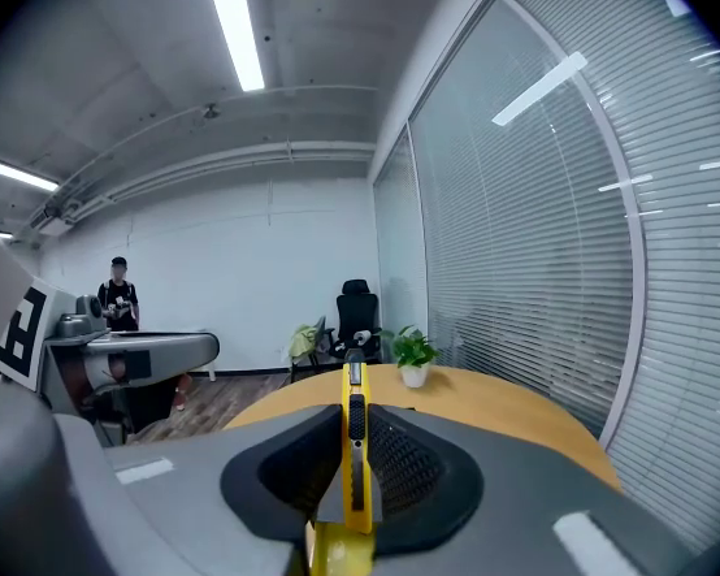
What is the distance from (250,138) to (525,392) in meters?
3.489

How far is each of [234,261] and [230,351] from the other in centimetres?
118.6

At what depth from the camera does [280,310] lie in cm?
237.3

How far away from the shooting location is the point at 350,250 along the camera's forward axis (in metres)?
2.511

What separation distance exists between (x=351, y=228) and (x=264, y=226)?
44.36 inches

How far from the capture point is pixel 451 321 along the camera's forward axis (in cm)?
103.4

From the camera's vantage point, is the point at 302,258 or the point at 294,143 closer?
the point at 294,143

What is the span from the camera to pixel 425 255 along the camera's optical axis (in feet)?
4.164

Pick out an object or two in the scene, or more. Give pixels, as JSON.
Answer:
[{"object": "slim yellow utility knife", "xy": [356, 471]}]

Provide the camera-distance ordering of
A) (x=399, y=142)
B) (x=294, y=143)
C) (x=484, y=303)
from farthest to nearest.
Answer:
(x=294, y=143) > (x=399, y=142) > (x=484, y=303)

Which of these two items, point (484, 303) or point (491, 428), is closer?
point (491, 428)

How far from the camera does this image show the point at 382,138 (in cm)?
180.4

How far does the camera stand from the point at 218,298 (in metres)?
2.236

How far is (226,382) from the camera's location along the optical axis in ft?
6.609

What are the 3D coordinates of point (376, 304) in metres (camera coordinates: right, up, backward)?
(0.195, -0.202, -2.334)

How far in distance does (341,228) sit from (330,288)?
78.6 centimetres

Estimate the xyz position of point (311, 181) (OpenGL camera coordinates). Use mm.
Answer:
(-647, 1443, -2457)

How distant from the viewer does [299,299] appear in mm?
2413
